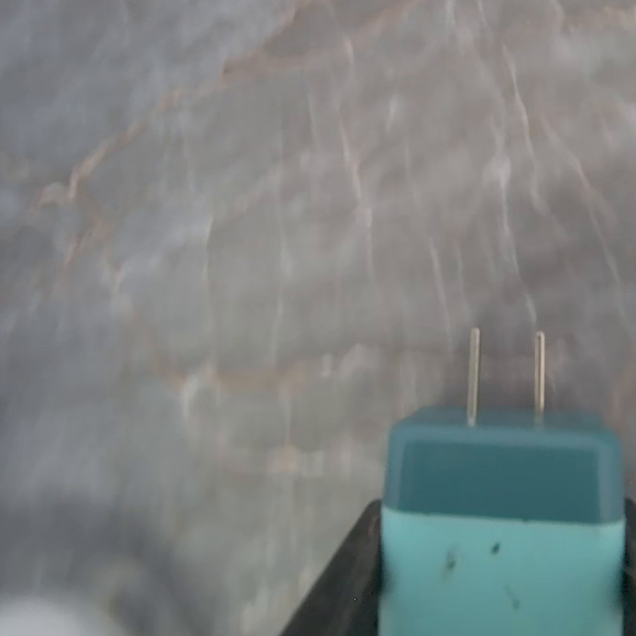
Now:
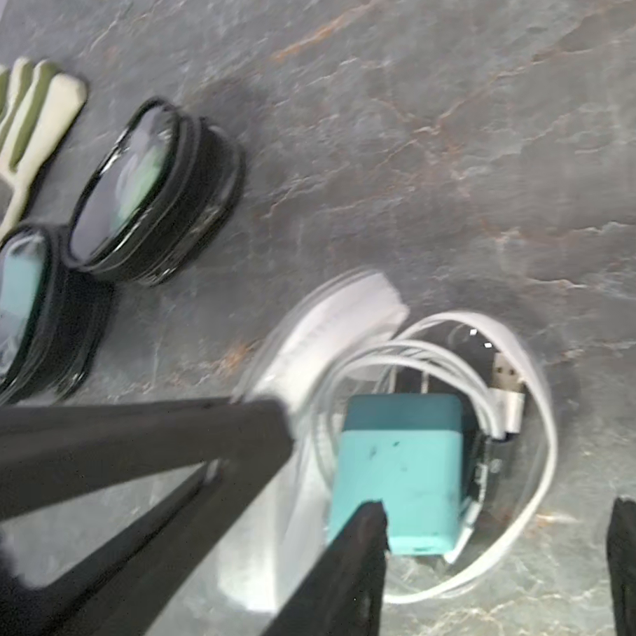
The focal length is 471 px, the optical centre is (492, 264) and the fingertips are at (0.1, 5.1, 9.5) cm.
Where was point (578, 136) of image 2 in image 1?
[300, 204]
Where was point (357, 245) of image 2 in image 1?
out of view
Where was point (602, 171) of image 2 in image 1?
[338, 263]
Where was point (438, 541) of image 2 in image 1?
out of view
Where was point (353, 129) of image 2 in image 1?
out of view
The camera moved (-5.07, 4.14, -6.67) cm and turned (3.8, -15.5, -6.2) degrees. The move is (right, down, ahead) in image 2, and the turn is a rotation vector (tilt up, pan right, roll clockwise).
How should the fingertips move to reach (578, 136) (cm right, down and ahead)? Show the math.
In image 1: (300, 204)
Lens distortion: small
Corrected for the turn = (300, 204) rotated by (-3.8, 15.5, 6.2) degrees = (443, 226)
Parallax in x = 443 - 578 = -135 px
Pixels from centre = 443 - 492 = -49 px
Depth = (focal length × move right - pixels from centre × move ahead) / parallax = (471 × (-5.07) - (-49) × (-6.67)) / (-135) = (-2387.97 - 326.83) / (-135) = -2714.8 / (-135) = 20.1 cm
Right of the camera ≈ 3.7 cm
Down from the camera ≈ -5.1 cm
From the fingertips = (right, down, depth) - fingertips = (3.7, -5.1, 20.1) - (0.1, 5.1, 9.5) = (3.6, -10.2, 10.6) cm
Between the fingers? no
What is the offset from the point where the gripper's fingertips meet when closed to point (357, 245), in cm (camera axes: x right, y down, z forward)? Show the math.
In image 1: out of view, so can't triangulate
Estimated depth ≈ 23.3 cm
Right of the camera = (x - centre x) × depth / focal length = (357 - 492) × 23.3 / 471 = -6.7 cm
Down from the camera = (y - centre y) × depth / focal length = (245 - 264) × 23.3 / 471 = -0.9 cm
From the fingertips = (right, down, depth) - fingertips = (-6.7, -0.9, 23.3) - (0.1, 5.1, 9.5) = (-6.8, -6.0, 13.8) cm
Between the fingers? no
